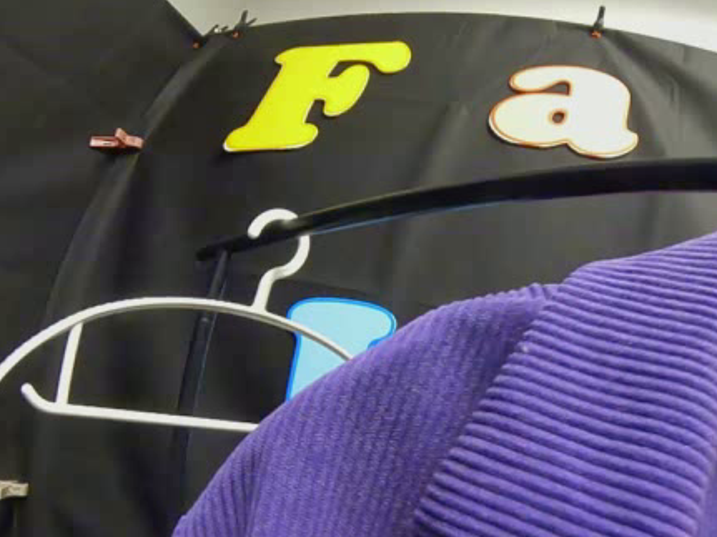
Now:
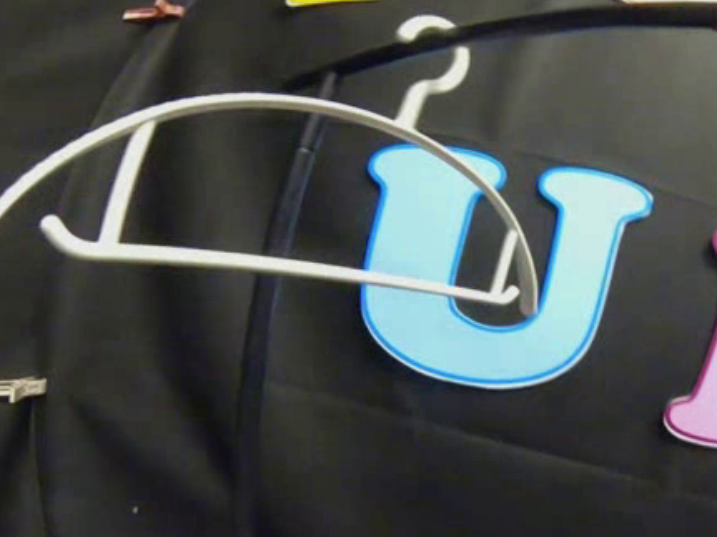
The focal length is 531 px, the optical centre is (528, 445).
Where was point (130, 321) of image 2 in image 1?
[97, 439]
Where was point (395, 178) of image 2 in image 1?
[306, 326]
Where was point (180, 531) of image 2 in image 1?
out of view
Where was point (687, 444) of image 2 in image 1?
out of view
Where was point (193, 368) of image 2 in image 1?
[150, 483]
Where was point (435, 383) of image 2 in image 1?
hidden
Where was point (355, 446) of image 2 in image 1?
out of view
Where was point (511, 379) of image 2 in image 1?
hidden
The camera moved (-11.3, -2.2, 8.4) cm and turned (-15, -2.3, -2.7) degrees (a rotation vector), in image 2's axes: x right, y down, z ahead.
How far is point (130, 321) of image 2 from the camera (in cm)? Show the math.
In image 1: (97, 439)
Lens distortion: too large to triangulate
Estimated depth ≈ 60.7 cm
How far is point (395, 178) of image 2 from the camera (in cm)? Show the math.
In image 1: (306, 326)
Lens distortion: too large to triangulate
Estimated depth ≈ 52.4 cm
